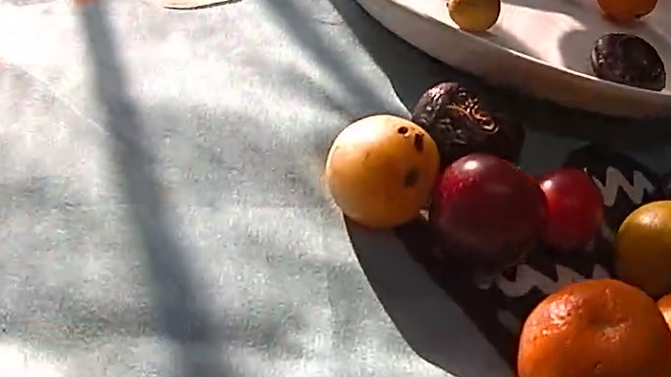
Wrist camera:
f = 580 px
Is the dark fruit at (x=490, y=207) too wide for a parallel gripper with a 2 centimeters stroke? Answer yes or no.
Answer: yes
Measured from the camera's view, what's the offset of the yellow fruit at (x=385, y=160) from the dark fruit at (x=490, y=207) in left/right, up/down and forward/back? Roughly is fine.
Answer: left by 3 centimeters, up by 2 centimeters, forward by 1 centimeter
